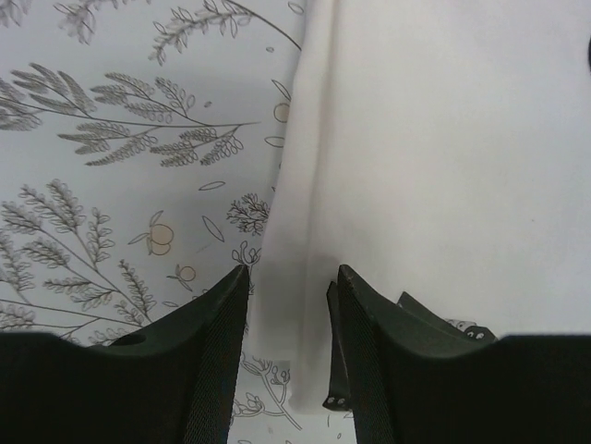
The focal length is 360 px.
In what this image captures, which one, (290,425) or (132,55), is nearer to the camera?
(132,55)

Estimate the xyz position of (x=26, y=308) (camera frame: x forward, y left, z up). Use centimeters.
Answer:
(14.8, 11.1, -3.4)

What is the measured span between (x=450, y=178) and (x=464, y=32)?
6.6cm

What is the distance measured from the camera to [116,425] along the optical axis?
1.87 inches

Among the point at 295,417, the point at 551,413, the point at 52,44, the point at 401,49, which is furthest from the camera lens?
the point at 295,417

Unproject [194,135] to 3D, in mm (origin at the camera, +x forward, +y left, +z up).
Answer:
(149, 42, 37)

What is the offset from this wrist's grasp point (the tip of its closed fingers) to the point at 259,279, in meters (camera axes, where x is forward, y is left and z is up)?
(0.016, 0.015, -0.005)

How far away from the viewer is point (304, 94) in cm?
15.4

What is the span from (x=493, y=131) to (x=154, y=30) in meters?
0.16

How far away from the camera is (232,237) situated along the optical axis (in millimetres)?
160

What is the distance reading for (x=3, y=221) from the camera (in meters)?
0.14

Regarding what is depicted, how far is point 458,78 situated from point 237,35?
0.333ft

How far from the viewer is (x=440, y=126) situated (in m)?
0.17

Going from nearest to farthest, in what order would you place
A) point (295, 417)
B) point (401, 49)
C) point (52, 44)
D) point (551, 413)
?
point (551, 413), point (52, 44), point (401, 49), point (295, 417)

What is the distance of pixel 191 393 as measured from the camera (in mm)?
68

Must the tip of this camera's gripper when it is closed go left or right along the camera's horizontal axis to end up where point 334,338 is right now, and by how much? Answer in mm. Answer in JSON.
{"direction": "right", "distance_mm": 19}

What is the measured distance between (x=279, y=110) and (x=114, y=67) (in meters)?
0.07

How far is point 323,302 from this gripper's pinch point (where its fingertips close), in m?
0.03

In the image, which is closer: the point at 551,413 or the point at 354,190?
the point at 551,413

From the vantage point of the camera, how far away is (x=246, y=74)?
14.8 centimetres

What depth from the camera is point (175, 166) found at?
5.89 inches

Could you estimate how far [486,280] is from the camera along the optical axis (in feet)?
0.61

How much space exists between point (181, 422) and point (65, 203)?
11.5cm

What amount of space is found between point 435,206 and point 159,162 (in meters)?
0.13

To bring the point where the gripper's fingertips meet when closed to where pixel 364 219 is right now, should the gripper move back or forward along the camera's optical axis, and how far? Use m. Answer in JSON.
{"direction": "forward", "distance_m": 0.019}

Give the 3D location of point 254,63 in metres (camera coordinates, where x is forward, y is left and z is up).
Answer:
(0.148, 0.017, 0.067)
